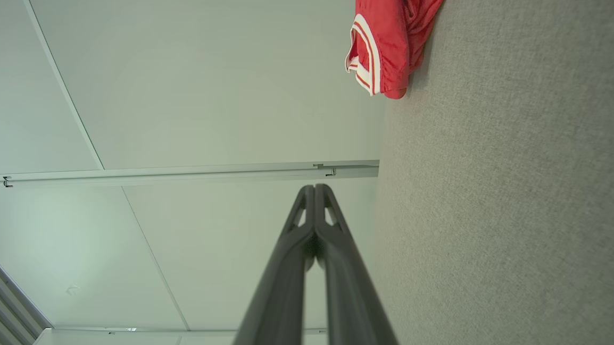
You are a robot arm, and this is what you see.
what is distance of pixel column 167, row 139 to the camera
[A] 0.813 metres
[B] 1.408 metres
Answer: A
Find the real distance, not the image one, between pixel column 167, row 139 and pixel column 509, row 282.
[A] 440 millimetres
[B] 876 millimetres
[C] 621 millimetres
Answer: B
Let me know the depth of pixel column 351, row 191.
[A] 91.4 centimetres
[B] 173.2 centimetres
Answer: A
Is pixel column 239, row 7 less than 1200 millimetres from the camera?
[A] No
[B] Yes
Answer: B
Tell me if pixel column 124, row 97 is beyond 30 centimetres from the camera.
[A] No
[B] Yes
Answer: B
